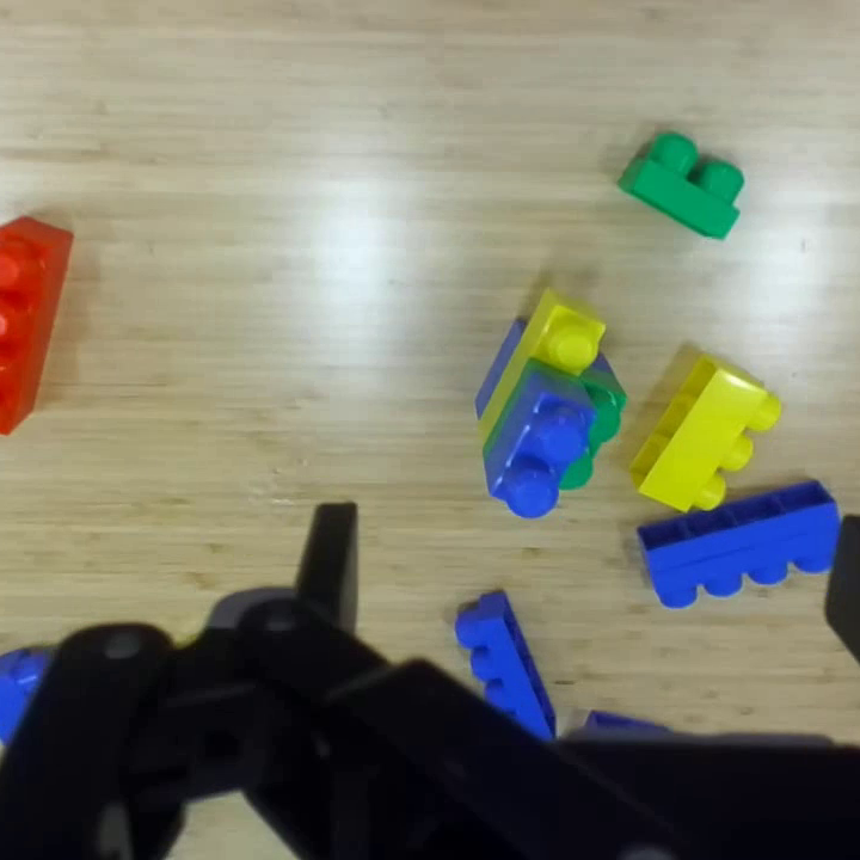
If a push sent the yellow block at 723,404 sliding away from the blue two-stud block at 6,679, which direction would it head from the camera's viewpoint, right or left? Answer: Right
Splitting the picture with one vertical line so the green block at 686,192 and the blue two-stud block at 6,679 land on different sides, which side gets the blue two-stud block at 6,679: right or left? Answer: Left
Scanning this photo from bottom to top, which of the green block at 686,192 or the yellow block at 723,404 do you reach last? Answer: The green block
Suppose a toy car drives from the green block at 686,192 straight to the photo's right side. Does it have to cross the middle of the photo? Answer: No
